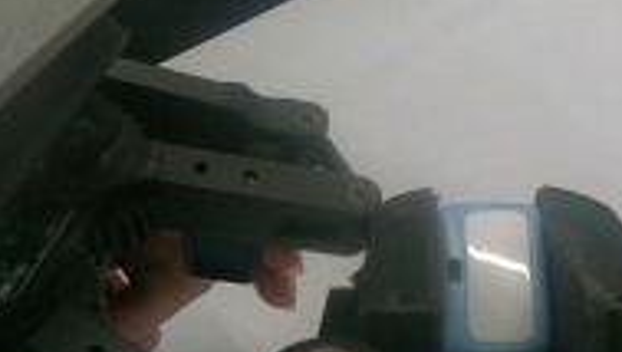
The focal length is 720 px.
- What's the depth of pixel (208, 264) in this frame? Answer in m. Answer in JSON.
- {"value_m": 0.177}
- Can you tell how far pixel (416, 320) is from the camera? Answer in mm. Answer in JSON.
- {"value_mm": 74}
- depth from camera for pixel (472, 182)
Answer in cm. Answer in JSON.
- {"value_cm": 30.4}
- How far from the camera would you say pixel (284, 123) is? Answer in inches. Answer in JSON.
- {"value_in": 6.6}
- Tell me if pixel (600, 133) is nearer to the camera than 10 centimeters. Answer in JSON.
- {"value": false}
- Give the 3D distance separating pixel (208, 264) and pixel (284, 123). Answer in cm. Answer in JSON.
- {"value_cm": 3.9}
